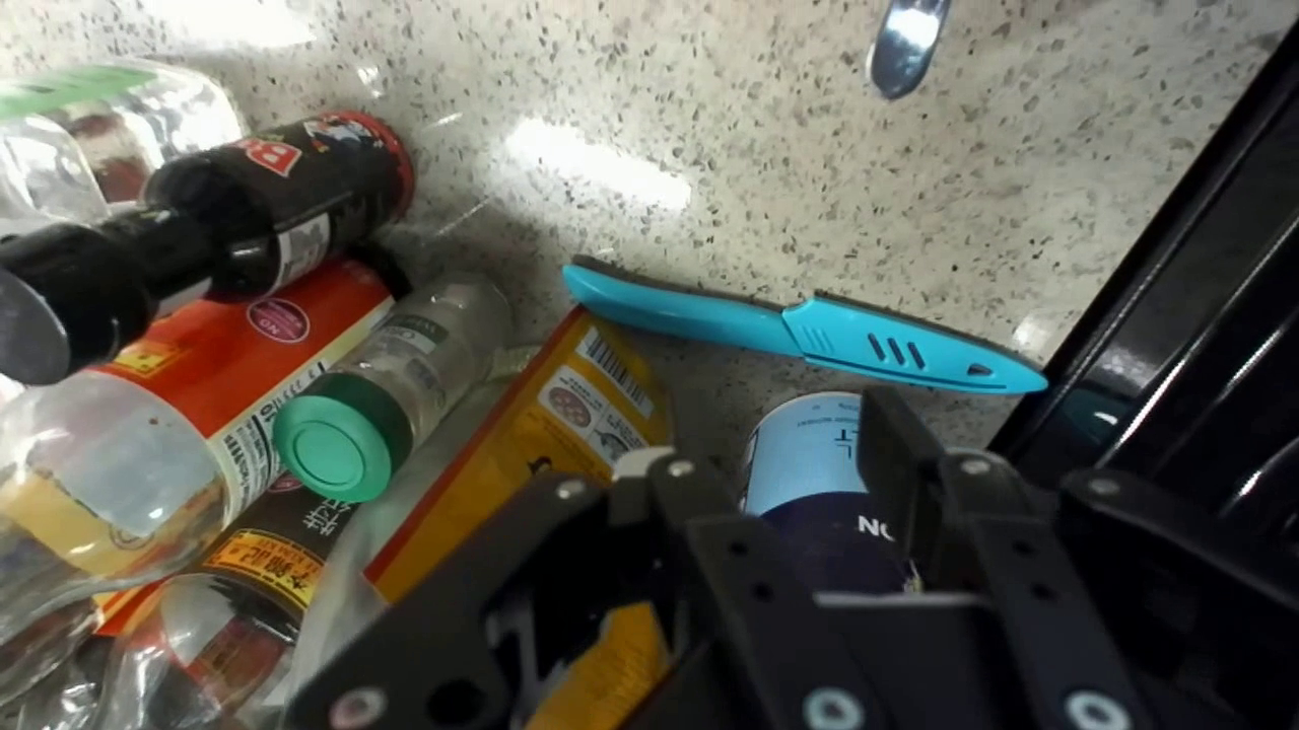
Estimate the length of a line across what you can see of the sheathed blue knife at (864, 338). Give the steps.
Physical span: about 19.4 cm
Endpoints: (564, 276), (1042, 375)
Apparent span = sqrt((1042 - 564)^2 + (375 - 276)^2) = 488 px
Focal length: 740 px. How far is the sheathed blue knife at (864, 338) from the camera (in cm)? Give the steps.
Distance from the camera = focal length * physical span / apparent span = 740 * 19.4 / 488 = 29.4 cm
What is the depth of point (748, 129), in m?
0.28
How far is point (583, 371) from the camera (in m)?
0.29
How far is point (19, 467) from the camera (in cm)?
19.8
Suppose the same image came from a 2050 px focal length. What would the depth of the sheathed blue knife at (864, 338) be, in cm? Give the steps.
Distance from the camera = focal length * physical span / apparent span = 2050 * 19.4 / 488 = 81.5 cm
